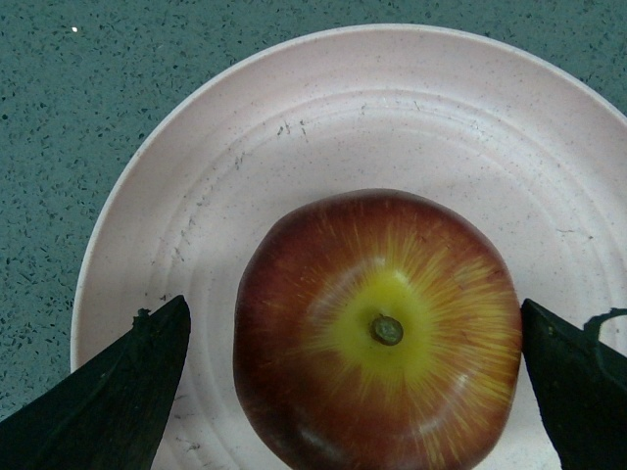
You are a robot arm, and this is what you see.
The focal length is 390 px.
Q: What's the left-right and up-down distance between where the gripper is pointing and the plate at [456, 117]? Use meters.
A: 0.050 meters to the right / 0.030 meters up
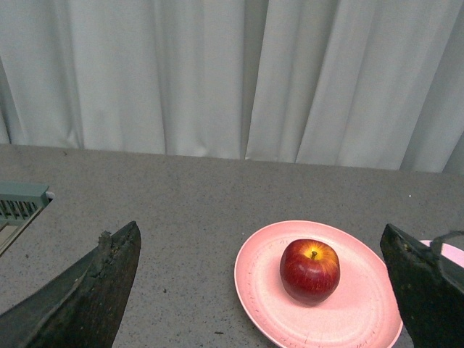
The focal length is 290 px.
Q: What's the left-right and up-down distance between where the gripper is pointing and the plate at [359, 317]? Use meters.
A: 0.159 meters to the right / 0.279 meters down
